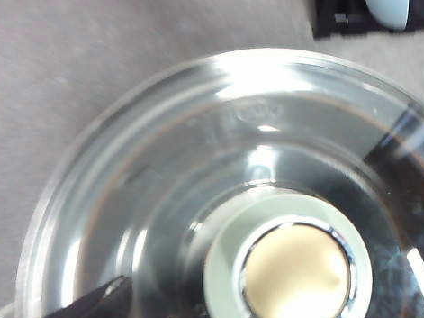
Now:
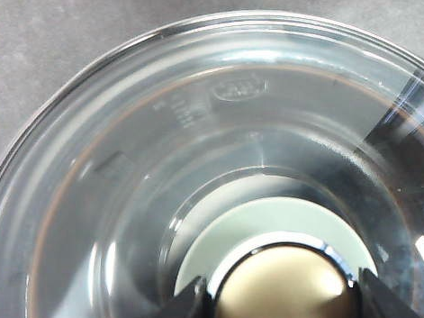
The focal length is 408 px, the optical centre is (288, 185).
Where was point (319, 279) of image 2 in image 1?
[324, 251]
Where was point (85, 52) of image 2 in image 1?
[121, 80]
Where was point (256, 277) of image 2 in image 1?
[276, 248]
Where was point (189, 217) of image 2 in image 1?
[208, 223]
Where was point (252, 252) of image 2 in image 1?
[272, 229]
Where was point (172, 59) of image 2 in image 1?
[207, 87]
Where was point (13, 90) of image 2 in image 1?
[56, 110]
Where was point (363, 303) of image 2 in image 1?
moved
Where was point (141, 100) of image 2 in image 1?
[180, 118]
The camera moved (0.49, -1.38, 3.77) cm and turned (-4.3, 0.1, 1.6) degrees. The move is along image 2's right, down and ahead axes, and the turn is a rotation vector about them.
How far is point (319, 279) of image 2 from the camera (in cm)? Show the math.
Same point in image 1: (324, 251)
Lens distortion: small
With the camera's turn undone = (324, 251) rotated by (4.3, -0.1, -1.6) degrees = (324, 219)
Shift in y = 219 − 279 = -60 px
Pixels from centre = 219 − 185 = 34 px
Depth = (focal length × move down − pixels from centre × move ahead) / shift = (408 × (-1.38) − 34 × 3.77) / (-60) = (-563.04 − 128.18) / (-60) = -691.22 / (-60) = 11.5 cm
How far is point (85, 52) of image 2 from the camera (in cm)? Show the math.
Same point in image 1: (121, 80)
Lens distortion: small
With the camera's turn undone = (121, 80) rotated by (4.3, -0.1, -1.6) degrees = (113, 51)
Shift in x = 113 − 85 = 28 px
Pixels from centre = 113 − 288 = -175 px
Depth = (focal length × move right − pixels from centre × move ahead) / shift = (408 × 0.49 − (-175) × 3.77) / 28 = (199.92 − (-659.75)) / 28 = 859.67 / 28 = 30.7 cm
